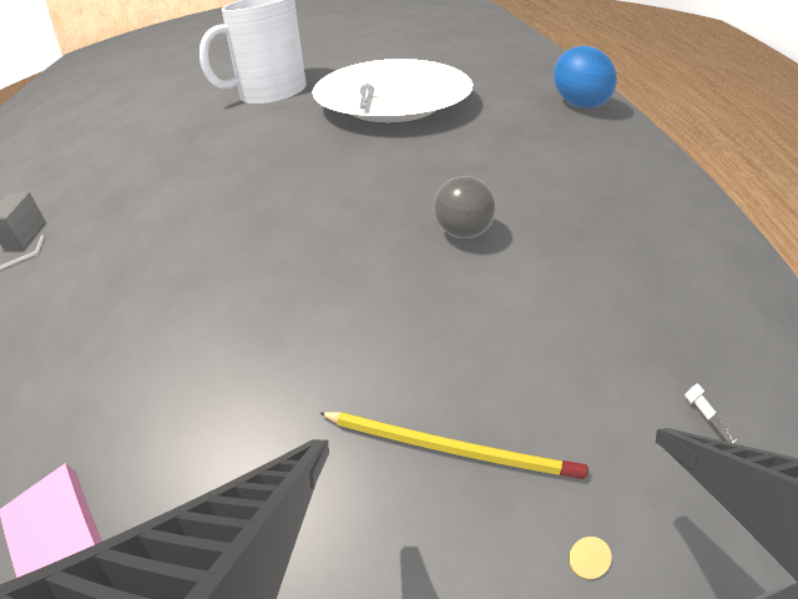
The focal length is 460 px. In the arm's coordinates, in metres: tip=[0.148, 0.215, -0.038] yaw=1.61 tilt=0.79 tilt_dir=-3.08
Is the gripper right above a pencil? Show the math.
Pencil: pixel (459, 446)
Where the gripper would land if lowered straight down: (482, 501)
Error right in the picture: about -0.009 m
Error up in the picture: about 0.023 m
Picture right, in the arm's axes = (cos(yaw), sin(yaw)) = (cos(1.61), sin(1.61)) = (-0.039, 0.999)
Picture up, in the arm's axes = (-sin(yaw), cos(yaw)) = (-0.999, -0.039)
Move = error right * picture right + error up * picture up = -0.009 * (-0.039, 0.999) + 0.023 * (-0.999, -0.039) = (-0.023, -0.010) m
New position = tip + move = (0.148, 0.215) + (-0.023, -0.010) = (0.125, 0.205) m
Length of the move = sqrt((-0.023)^2 + (-0.010)^2) = 0.025 m
Lined up (within 0.02 m)? 0.025 >= 0.02, so no
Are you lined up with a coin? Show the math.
Coin: pixel (590, 558)
Where the gripper would land if lowered straight down: (482, 501)
Error right in the picture: about 0.043 m
Error up in the picture: about -0.031 m
Picture right, in the arm's axes = (cos(yaw), sin(yaw)) = (cos(1.61), sin(1.61)) = (-0.039, 0.999)
Picture up, in the arm's axes = (-sin(yaw), cos(yaw)) = (-0.999, -0.039)
Move = error right * picture right + error up * picture up = 0.043 * (-0.039, 0.999) + (-0.031) * (-0.999, -0.039) = (0.029, 0.044) m
New position = tip + move = (0.148, 0.215) + (0.029, 0.044) = (0.177, 0.259) m
Length of the move = sqrt(0.029^2 + 0.044^2) = 0.053 m
Lined up (within 0.02 m)? 0.053 >= 0.02, so no
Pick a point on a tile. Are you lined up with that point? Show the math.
Tile: pixel (48, 522)
Where the gripper would land if lowered straight down: (482, 501)
Error right in the picture: about -0.203 m
Error up in the picture: about -0.033 m
Picture right, in the arm's axes = (cos(yaw), sin(yaw)) = (cos(1.61), sin(1.61)) = (-0.039, 0.999)
Picture up, in the arm's axes = (-sin(yaw), cos(yaw)) = (-0.999, -0.039)
Move = error right * picture right + error up * picture up = -0.203 * (-0.039, 0.999) + (-0.033) * (-0.999, -0.039) = (0.041, -0.202) m
New position = tip + move = (0.148, 0.215) + (0.041, -0.202) = (0.189, 0.013) m
Length of the move = sqrt(0.041^2 + (-0.202)^2) = 0.206 m
Lined up (within 0.02 m)? 0.206 >= 0.02, so no
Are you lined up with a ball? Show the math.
Ball: pixel (464, 207)
Where the gripper would land if lowered straight down: (482, 501)
Error right in the picture: about 0.001 m
Error up in the picture: about 0.159 m
Picture right, in the arm's axes = (cos(yaw), sin(yaw)) = (cos(1.61), sin(1.61)) = (-0.039, 0.999)
Picture up, in the arm's axes = (-sin(yaw), cos(yaw)) = (-0.999, -0.039)
Move = error right * picture right + error up * picture up = 0.001 * (-0.039, 0.999) + 0.159 * (-0.999, -0.039) = (-0.159, -0.005) m
New position = tip + move = (0.148, 0.215) + (-0.159, -0.005) = (-0.011, 0.210) m
Length of the move = sqrt((-0.159)^2 + (-0.005)^2) = 0.159 m
Lined up (within 0.02 m)? 0.159 >= 0.02, so no
